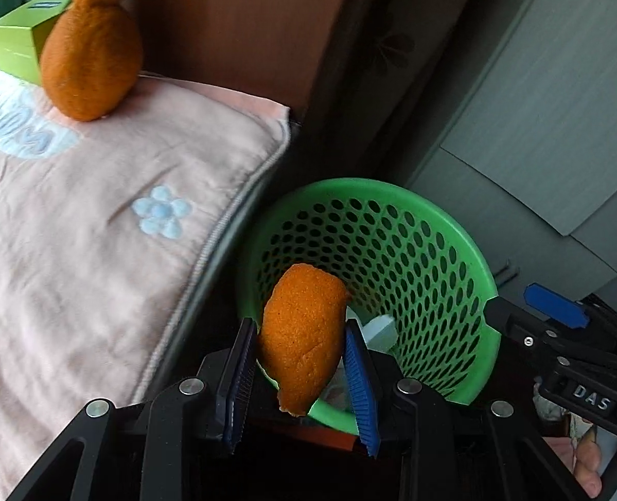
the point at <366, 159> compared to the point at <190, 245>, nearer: The point at <190, 245>
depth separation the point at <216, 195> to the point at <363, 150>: 45.9 centimeters
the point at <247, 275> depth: 26.4 centimeters
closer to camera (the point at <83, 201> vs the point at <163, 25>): The point at <83, 201>
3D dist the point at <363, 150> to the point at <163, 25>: 51.9 centimeters
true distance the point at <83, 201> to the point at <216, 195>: 10.6 centimeters
